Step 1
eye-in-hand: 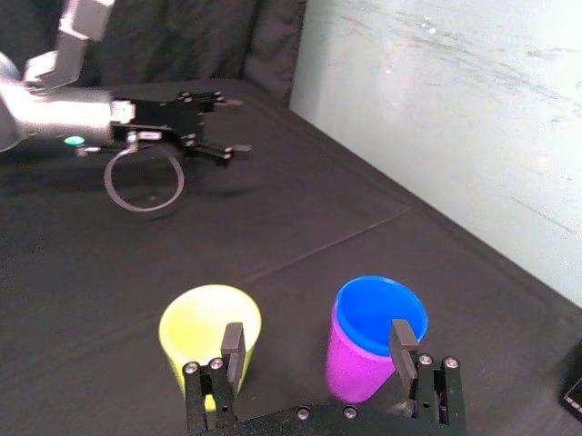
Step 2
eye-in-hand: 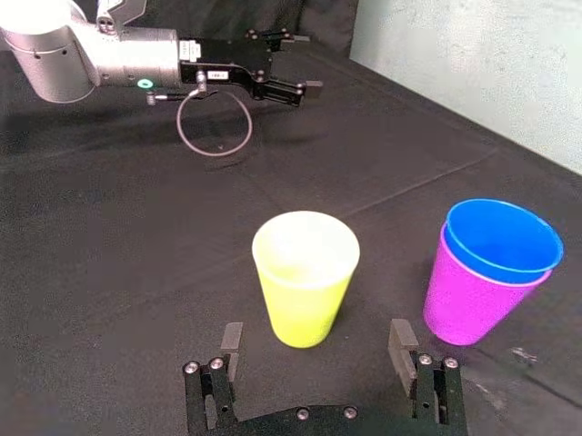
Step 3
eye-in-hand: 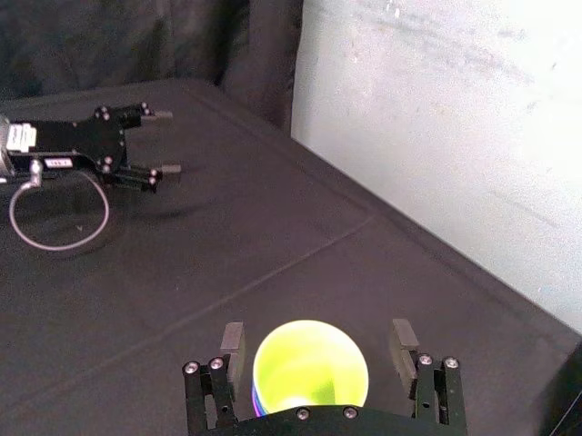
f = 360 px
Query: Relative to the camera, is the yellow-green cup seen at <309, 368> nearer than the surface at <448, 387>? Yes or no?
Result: No.
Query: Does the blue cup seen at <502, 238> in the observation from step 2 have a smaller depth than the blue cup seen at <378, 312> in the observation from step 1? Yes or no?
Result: Yes.
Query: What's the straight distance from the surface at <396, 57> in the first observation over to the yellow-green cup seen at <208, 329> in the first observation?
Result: Around 79.4 centimetres.
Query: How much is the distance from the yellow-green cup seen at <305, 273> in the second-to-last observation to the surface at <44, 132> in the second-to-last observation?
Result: Around 42.9 centimetres.
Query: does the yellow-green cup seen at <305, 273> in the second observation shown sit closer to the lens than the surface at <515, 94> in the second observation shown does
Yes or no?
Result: Yes.
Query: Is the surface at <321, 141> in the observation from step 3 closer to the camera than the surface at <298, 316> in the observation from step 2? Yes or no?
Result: No.
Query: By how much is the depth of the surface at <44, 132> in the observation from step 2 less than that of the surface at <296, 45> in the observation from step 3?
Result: 35.9 centimetres.
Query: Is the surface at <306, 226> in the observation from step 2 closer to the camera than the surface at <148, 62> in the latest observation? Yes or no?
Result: Yes.
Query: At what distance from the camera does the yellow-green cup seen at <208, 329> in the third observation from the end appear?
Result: Around 27.0 centimetres.
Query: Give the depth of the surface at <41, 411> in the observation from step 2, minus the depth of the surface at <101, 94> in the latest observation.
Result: -48.2 centimetres.
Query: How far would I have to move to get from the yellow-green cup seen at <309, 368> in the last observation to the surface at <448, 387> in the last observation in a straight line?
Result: Around 12.1 centimetres.
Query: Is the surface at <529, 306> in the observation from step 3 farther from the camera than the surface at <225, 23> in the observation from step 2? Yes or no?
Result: No.
